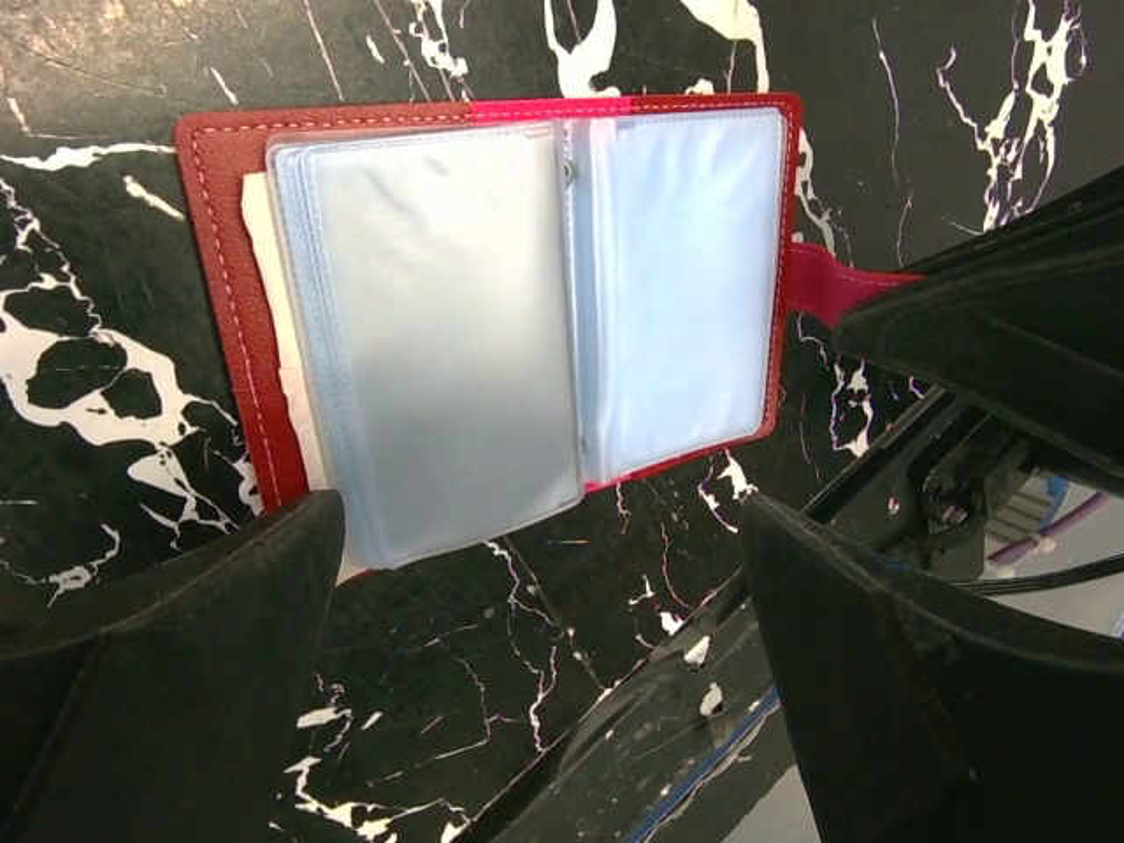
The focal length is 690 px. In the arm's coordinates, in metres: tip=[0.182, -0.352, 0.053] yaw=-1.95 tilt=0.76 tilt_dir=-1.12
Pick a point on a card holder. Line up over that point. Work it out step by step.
Card holder: pixel (536, 302)
Spot straight below the gripper: (486, 473)
Gap right in the image ≈ 0.014 m
Gap up in the image ≈ 0.041 m
Image right, in the arm's axes = (cos(yaw), sin(yaw)) = (cos(-1.95), sin(-1.95)) = (-0.370, -0.929)
Image up, in the arm's axes = (-sin(yaw), cos(yaw)) = (0.929, -0.370)
Move = gap right × image right + gap up × image up = 0.014 × (-0.370, -0.929) + 0.041 × (0.929, -0.370) = (0.033, -0.028) m
Target = tip + move = (0.182, -0.352) + (0.033, -0.028) = (0.215, -0.380) m
Distance to move = √(0.033² + (-0.028)²) = 0.043 m
Lined up already (within 0.02 m)? 0.043 ≥ 0.02, so no
